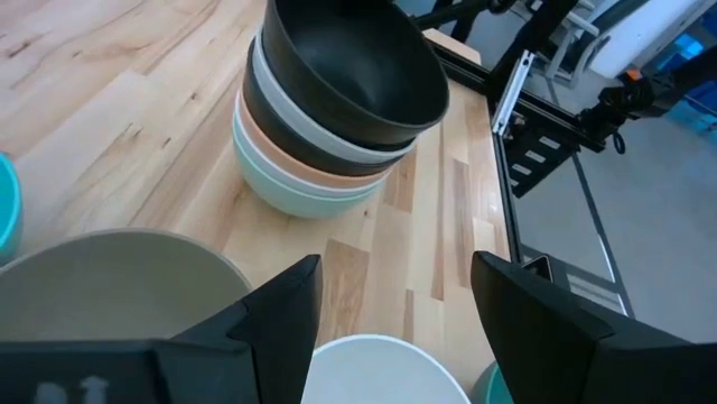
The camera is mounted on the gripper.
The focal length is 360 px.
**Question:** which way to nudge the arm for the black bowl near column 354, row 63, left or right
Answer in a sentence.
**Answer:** Measured against the claw, the black bowl near column 354, row 63 lies left.

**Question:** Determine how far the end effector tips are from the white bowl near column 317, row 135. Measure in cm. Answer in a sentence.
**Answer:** The separation between the fingertips and the white bowl near column 317, row 135 measures 15.0 cm.

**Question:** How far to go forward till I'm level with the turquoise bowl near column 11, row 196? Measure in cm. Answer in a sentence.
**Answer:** Along the gripper's pointing direction, the turquoise bowl near column 11, row 196 lies ahead of the fingertips by 10.0 cm.

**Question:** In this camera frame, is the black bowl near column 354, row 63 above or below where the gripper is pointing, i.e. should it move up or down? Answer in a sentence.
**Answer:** For the fingers to point right at the black bowl near column 354, row 63, the wrist-cam view says move up.

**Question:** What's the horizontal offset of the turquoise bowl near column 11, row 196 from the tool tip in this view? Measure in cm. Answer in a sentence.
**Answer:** With respect to the gripper tips, the lateral displacement of the turquoise bowl near column 11, row 196 is 21.3 cm to the left.

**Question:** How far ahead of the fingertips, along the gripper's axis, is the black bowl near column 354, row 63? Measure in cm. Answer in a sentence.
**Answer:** In the gripper's forward direction, the gap from the tips to the black bowl near column 354, row 63 measures 26.7 cm.

